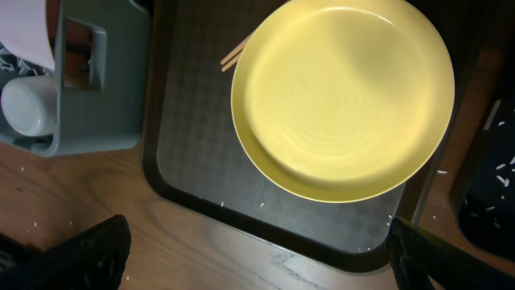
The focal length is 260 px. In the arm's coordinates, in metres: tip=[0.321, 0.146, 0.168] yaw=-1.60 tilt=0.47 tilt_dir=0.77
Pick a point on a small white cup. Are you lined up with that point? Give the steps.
Small white cup: pixel (29, 93)
Spot straight below the gripper: (315, 162)
Gap right in the picture ≈ -0.249 m
Gap up in the picture ≈ 0.064 m
Picture right, in the arm's axes = (cos(yaw), sin(yaw)) = (cos(-1.60), sin(-1.60)) = (-0.029, -1.000)
Picture up, in the arm's axes = (-sin(yaw), cos(yaw)) = (1.000, -0.029)
Move = gap right × picture right + gap up × picture up = -0.249 × (-0.029, -1.000) + 0.064 × (1.000, -0.029) = (0.071, 0.247) m
Goal = tip + move = (0.321, 0.146) + (0.071, 0.247) = (0.392, 0.393) m
Distance to move = √(0.071² + 0.247²) = 0.257 m
Lined up (within 0.02 m)? 0.257 ≥ 0.02, so no
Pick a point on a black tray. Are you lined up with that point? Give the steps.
Black tray: pixel (203, 174)
Spot straight below the gripper: (315, 162)
Gap right in the picture ≈ -0.128 m
Gap up in the picture ≈ -0.024 m
Picture right, in the arm's axes = (cos(yaw), sin(yaw)) = (cos(-1.60), sin(-1.60)) = (-0.029, -1.000)
Picture up, in the arm's axes = (-sin(yaw), cos(yaw)) = (1.000, -0.029)
Move = gap right × picture right + gap up × picture up = -0.128 × (-0.029, -1.000) + (-0.024) × (1.000, -0.029) = (-0.020, 0.129) m
Goal = tip + move = (0.321, 0.146) + (-0.020, 0.129) = (0.301, 0.275) m
Distance to move = √((-0.020)² + 0.129²) = 0.131 m
Lined up (within 0.02 m)? 0.131 ≥ 0.02, so no
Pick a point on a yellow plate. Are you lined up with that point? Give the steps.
Yellow plate: pixel (342, 100)
Spot straight below the gripper: (315, 162)
Gap right in the picture ≈ 0.023 m
Gap up in the picture ≈ 0.060 m
Picture right, in the arm's axes = (cos(yaw), sin(yaw)) = (cos(-1.60), sin(-1.60)) = (-0.029, -1.000)
Picture up, in the arm's axes = (-sin(yaw), cos(yaw)) = (1.000, -0.029)
Move = gap right × picture right + gap up × picture up = 0.023 × (-0.029, -1.000) + 0.060 × (1.000, -0.029) = (0.059, -0.025) m
Goal = tip + move = (0.321, 0.146) + (0.059, -0.025) = (0.380, 0.121) m
Distance to move = √(0.059² + (-0.025)²) = 0.064 m
Lined up (within 0.02 m)? 0.064 ≥ 0.02, so no
